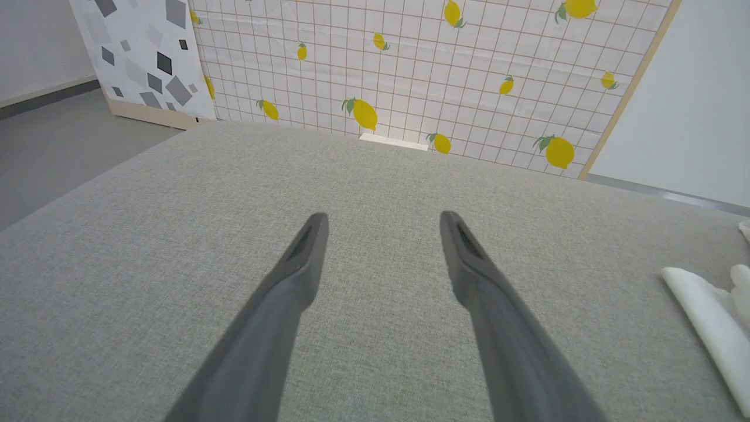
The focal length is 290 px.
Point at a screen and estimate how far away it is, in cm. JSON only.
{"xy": [411, 58], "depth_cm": 78.4}
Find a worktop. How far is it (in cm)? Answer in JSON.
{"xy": [380, 170], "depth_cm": 33.9}
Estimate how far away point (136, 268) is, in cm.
20.7
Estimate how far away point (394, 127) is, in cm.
91.1
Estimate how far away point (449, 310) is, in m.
0.196
